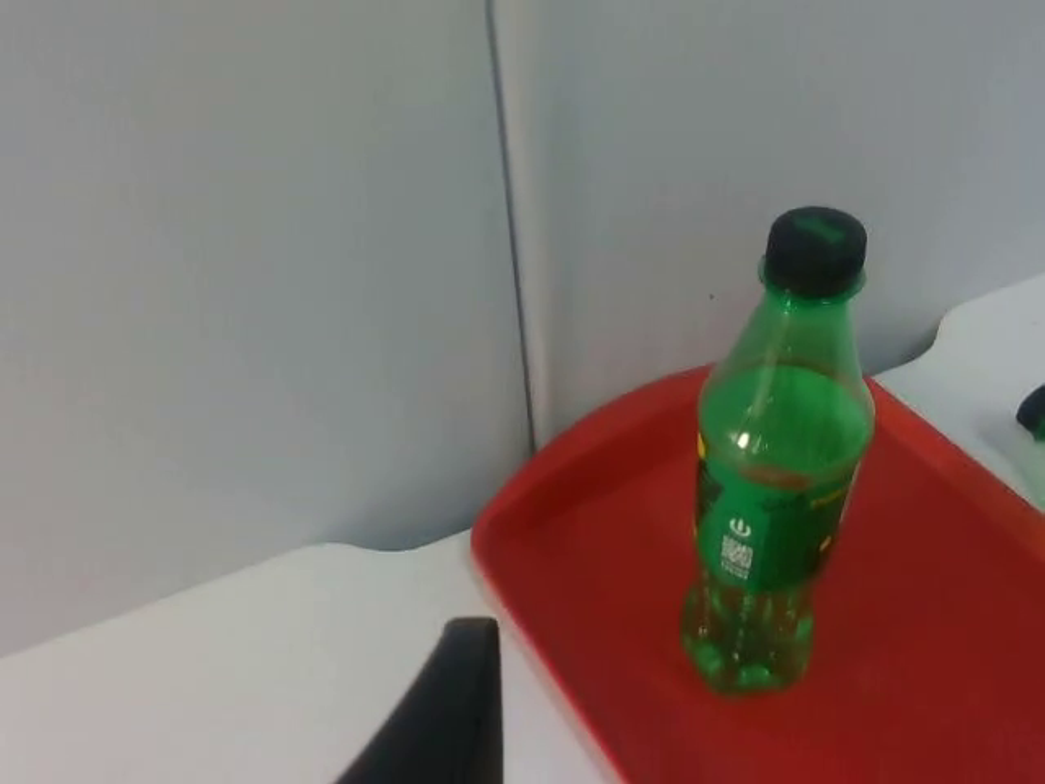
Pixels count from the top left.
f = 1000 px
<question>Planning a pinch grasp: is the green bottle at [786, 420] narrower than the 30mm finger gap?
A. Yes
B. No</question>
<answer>B. No</answer>
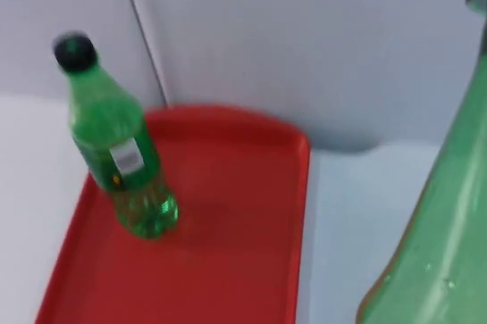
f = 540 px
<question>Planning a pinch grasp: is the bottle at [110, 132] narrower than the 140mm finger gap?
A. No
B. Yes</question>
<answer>B. Yes</answer>
